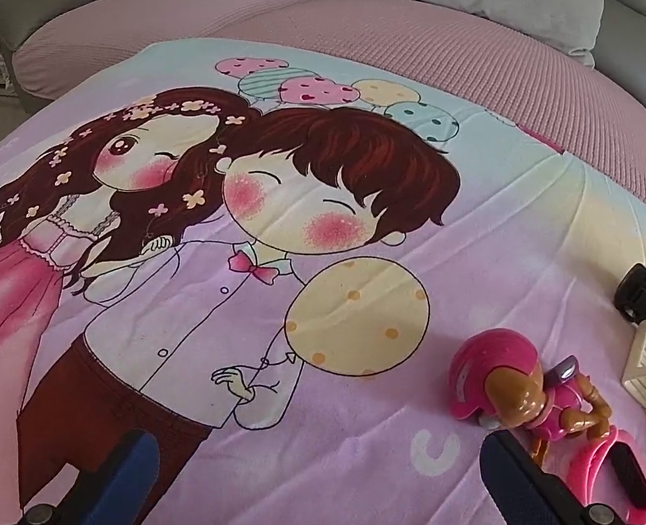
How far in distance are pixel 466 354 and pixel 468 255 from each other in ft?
0.236

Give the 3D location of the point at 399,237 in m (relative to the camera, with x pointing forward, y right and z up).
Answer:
(0.196, 0.039, 0.013)

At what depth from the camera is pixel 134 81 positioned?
0.303 meters

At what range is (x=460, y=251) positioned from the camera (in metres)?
0.193

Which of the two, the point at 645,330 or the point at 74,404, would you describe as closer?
the point at 74,404

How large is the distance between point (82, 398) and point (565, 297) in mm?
246

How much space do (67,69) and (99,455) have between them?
0.858 m

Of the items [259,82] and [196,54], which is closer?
[259,82]

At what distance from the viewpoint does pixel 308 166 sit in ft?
0.737

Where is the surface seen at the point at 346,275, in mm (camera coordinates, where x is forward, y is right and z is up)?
(183, 11, -6)

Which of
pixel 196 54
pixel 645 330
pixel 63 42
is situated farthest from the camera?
pixel 63 42

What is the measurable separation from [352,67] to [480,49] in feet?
0.768

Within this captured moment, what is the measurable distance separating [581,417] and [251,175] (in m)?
0.208

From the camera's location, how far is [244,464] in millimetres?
125

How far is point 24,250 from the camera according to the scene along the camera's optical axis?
0.599ft

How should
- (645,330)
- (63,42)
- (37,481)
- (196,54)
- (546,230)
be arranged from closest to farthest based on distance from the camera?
1. (37,481)
2. (645,330)
3. (546,230)
4. (196,54)
5. (63,42)

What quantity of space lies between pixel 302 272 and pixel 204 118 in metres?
0.149

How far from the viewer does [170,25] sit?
0.532 m

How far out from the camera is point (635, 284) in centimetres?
16.9

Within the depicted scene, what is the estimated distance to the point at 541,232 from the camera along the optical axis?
211 millimetres

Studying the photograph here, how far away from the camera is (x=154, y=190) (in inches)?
8.33

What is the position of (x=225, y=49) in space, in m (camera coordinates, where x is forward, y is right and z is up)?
(0.358, -0.100, 0.233)

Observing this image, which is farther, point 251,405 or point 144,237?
point 144,237
